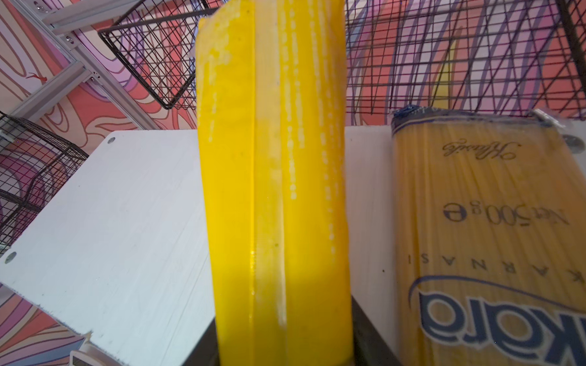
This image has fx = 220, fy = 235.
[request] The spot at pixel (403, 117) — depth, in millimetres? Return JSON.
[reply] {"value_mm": 151}
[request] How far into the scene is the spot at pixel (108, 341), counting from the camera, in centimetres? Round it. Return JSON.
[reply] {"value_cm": 15}
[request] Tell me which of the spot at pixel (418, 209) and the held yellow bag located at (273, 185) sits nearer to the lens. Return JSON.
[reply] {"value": "held yellow bag located at (273, 185)"}
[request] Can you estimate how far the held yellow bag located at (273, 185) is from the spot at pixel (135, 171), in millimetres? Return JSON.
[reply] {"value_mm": 259}
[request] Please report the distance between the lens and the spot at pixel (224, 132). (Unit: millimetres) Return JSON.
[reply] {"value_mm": 65}
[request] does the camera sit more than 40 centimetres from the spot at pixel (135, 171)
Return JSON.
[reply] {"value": false}
